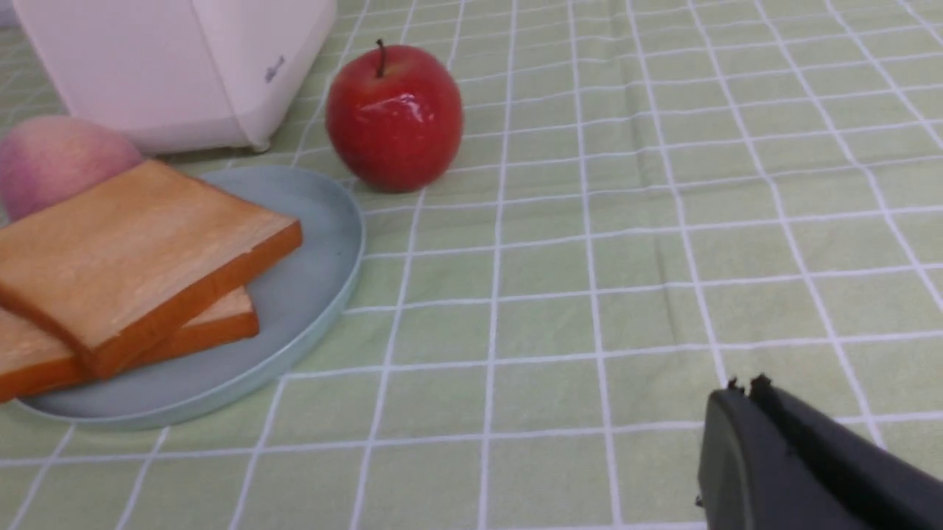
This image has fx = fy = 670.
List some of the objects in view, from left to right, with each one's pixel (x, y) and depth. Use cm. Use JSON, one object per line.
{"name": "toasted bread slice", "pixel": [33, 361], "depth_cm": 29.0}
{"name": "pink peach", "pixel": [46, 161], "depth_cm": 36.9}
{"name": "toasted bread slice", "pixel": [111, 270], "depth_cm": 31.1}
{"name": "white plastic container", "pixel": [167, 76], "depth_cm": 40.3}
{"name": "blue-gray plate", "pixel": [297, 301], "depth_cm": 34.1}
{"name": "red apple", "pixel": [394, 114], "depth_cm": 35.8}

